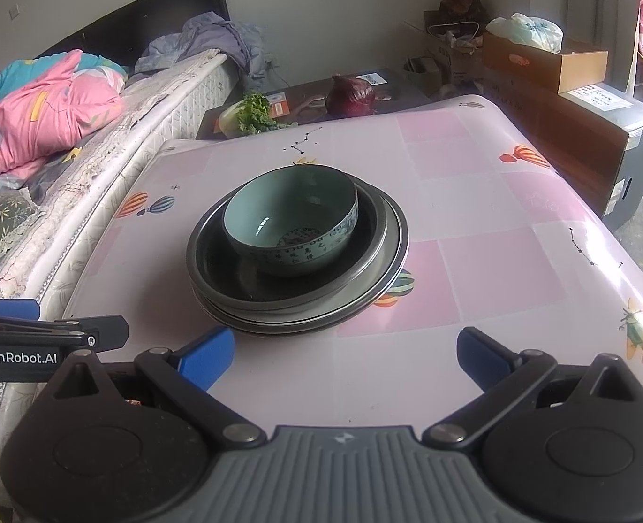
Prompt: From the camera, how far is pixel 303,404?
A) 242 mm B) 485 mm C) 973 mm
Response: A)

Prompt: Which one's further back, pixel 424,226 or pixel 433,35?
A) pixel 433,35 B) pixel 424,226
Response: A)

Prompt: From the camera, how far is pixel 186,355?
A) 95 mm B) 45 mm
Response: A)

Prompt: Estimate the distance from the camera to pixel 238,463.
A) 471 mm B) 50 mm C) 223 mm D) 106 mm
Response: B)

Prompt: Measure pixel 238,463 to pixel 433,35, straight line.
A) 3972 mm B) 8388 mm C) 1881 mm
Response: C)

Prompt: i need the depth for pixel 486,330
A) 252 mm B) 506 mm
Response: A)

Prompt: Pixel 430,181 is how far from the camera?
A) 254 mm B) 397 mm
Response: B)

Prompt: Judging from the image, how far is pixel 486,330 from pixel 424,226?
A) 55 mm B) 209 mm C) 86 mm D) 134 mm
Response: D)

